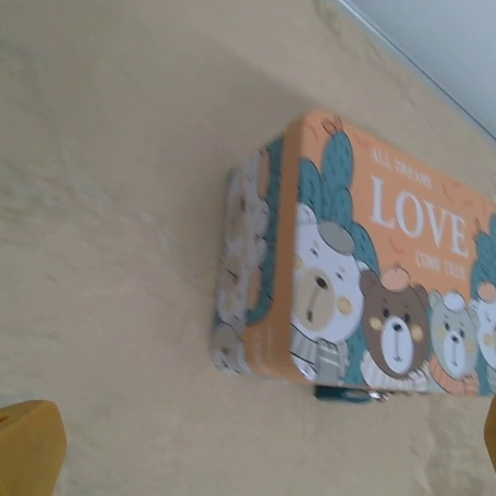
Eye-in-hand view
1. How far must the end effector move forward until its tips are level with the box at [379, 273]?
11.6 cm
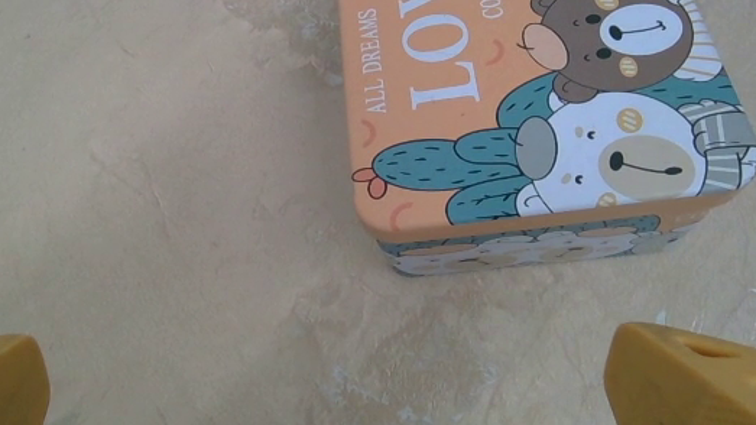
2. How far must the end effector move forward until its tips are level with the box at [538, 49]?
13.5 cm
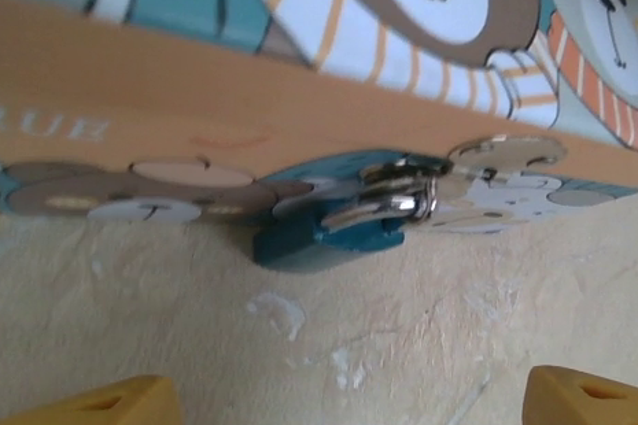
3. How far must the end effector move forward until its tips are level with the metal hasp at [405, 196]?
1.5 cm
